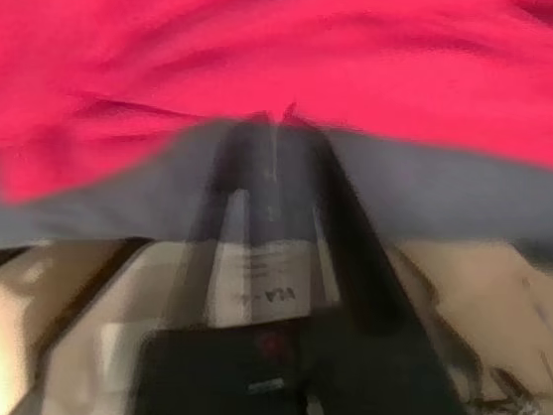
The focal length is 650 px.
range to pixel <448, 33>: 32.1cm
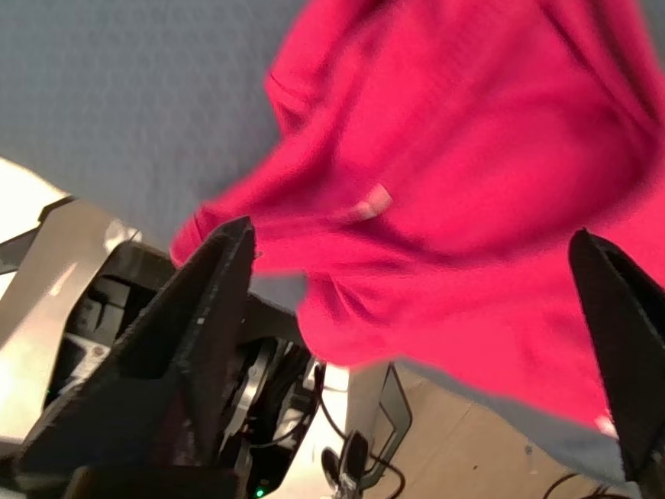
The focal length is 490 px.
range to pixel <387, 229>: 18.9cm
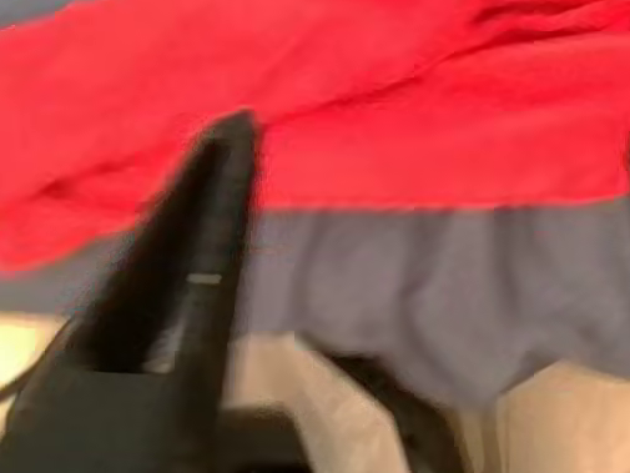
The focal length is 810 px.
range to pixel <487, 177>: 36.6cm
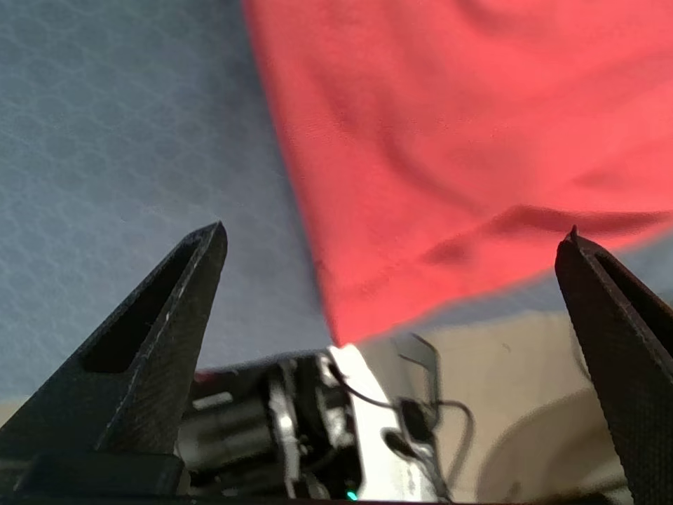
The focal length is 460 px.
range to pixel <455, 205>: 20.1cm
